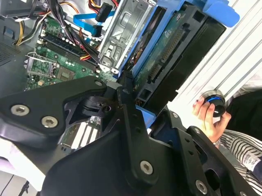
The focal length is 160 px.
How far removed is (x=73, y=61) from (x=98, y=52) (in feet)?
0.341

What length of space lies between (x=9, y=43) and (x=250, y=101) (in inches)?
33.66

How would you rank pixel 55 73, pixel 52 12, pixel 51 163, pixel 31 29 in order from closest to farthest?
1. pixel 51 163
2. pixel 52 12
3. pixel 31 29
4. pixel 55 73

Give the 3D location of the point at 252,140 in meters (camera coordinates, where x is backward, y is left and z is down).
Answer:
(-0.633, -0.483, 0.172)

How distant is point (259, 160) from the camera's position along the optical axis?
573 mm

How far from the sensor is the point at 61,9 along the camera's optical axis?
0.300 m

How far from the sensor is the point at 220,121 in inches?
18.44

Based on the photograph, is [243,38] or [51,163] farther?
[243,38]

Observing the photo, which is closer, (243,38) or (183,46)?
(183,46)

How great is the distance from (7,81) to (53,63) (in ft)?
0.359

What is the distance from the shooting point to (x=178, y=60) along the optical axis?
3.88 inches

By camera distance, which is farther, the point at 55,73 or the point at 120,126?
the point at 55,73

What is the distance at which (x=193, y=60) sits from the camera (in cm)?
9.6

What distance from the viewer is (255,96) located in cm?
66.0

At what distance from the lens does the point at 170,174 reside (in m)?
0.073

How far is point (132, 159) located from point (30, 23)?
441mm

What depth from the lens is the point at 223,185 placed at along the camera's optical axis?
0.275 ft

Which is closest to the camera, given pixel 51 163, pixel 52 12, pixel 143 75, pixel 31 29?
pixel 51 163

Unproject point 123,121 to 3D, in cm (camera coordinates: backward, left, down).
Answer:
(-8.5, 0.4, 1.3)

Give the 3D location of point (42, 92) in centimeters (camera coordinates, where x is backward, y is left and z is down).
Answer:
(-7.8, 4.2, -0.2)

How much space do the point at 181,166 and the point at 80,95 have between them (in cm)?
6.4

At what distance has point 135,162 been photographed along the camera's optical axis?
6.2 centimetres

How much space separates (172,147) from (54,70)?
1.365 feet
